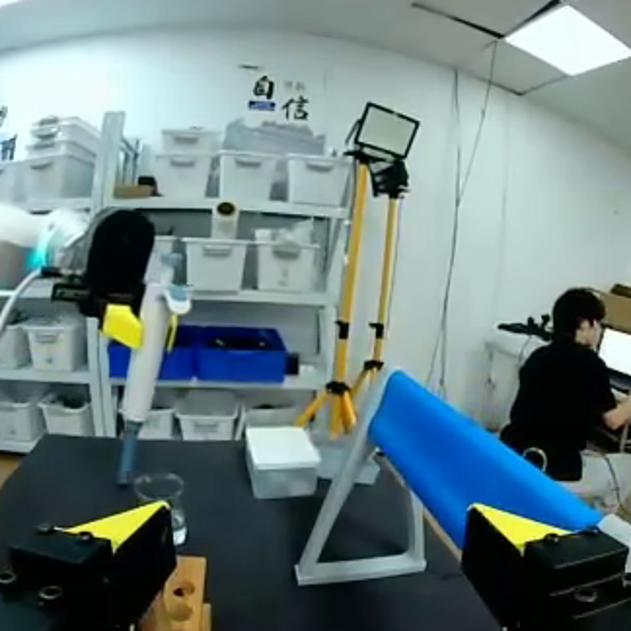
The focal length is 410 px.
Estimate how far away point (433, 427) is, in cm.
29.8
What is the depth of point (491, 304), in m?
2.739
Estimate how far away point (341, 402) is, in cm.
193.3
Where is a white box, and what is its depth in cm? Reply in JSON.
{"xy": [217, 259], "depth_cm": 170.6}
